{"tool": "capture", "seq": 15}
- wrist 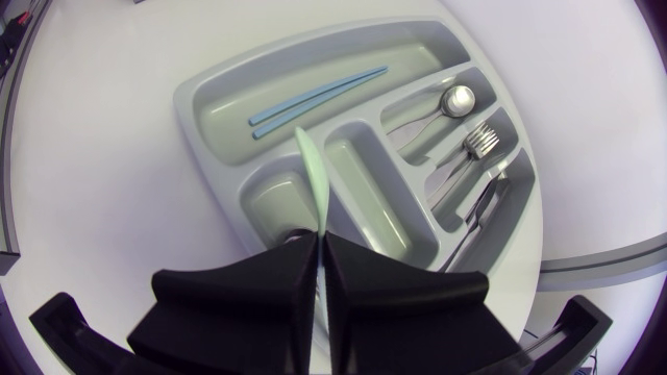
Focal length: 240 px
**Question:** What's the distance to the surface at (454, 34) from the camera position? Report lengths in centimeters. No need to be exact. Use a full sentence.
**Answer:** The range from the camera to the surface at (454, 34) is 26 cm.

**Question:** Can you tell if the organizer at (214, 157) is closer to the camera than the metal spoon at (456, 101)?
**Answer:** Yes

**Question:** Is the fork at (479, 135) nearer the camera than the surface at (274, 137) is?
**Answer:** No

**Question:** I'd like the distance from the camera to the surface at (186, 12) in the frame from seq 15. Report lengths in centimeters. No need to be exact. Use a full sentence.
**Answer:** From the lens, the surface at (186, 12) in the frame from seq 15 is about 20 cm away.

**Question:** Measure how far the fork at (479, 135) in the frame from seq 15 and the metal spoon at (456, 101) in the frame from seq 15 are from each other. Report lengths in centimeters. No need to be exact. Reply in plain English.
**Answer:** Straight-line distance, the fork at (479, 135) in the frame from seq 15 to the metal spoon at (456, 101) in the frame from seq 15: 5 cm.

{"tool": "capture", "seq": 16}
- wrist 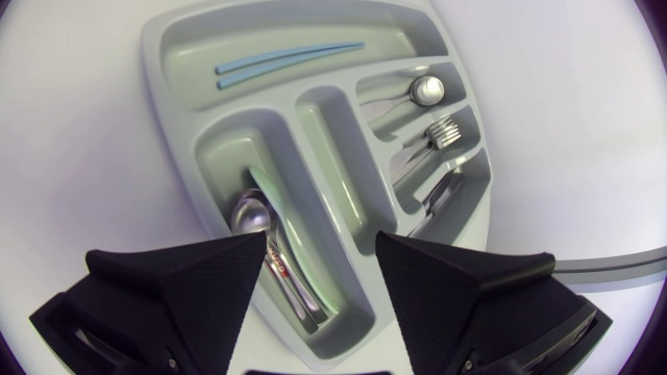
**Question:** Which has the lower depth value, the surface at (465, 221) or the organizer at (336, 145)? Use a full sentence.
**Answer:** Comparing the surface at (465, 221) and the organizer at (336, 145), the smaller distance from the camera belongs to the organizer at (336, 145).

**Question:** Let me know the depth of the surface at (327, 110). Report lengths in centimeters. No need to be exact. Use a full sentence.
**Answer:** The distance between the lens and the surface at (327, 110) is 18 cm.

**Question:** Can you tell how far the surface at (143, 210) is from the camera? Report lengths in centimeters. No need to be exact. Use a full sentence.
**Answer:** Along the camera's viewing axis, the surface at (143, 210) is 12 cm out.

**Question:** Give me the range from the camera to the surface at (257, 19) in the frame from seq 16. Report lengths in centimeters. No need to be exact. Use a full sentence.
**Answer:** The surface at (257, 19) in the frame from seq 16 appears at a camera distance of 15 cm.

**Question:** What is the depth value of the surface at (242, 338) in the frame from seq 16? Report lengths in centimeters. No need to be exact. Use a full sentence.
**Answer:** Looking through the camera, the surface at (242, 338) in the frame from seq 16 is about 14 cm away.

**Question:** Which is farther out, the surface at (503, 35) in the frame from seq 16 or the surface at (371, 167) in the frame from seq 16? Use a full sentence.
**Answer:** Out of the surface at (503, 35) in the frame from seq 16 and the surface at (371, 167) in the frame from seq 16, the one further from the camera is the surface at (503, 35) in the frame from seq 16.

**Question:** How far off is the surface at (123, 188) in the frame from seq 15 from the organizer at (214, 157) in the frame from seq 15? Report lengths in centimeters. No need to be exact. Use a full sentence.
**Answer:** From the organizer at (214, 157) in the frame from seq 15 to the surface at (123, 188) in the frame from seq 15 it is 9 cm.

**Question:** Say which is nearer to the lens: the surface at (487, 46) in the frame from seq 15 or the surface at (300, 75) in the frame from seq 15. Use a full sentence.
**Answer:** Weighing the surface at (487, 46) in the frame from seq 15 against the surface at (300, 75) in the frame from seq 15 for camera distance, the nearer is the surface at (300, 75) in the frame from seq 15.

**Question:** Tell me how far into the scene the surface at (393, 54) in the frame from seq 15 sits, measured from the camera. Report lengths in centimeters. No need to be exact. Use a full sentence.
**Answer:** The distance between the lens and the surface at (393, 54) in the frame from seq 15 is 27 cm.

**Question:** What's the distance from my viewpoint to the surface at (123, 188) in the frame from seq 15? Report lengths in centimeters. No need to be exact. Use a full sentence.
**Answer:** From the lens, the surface at (123, 188) in the frame from seq 15 is about 14 cm away.

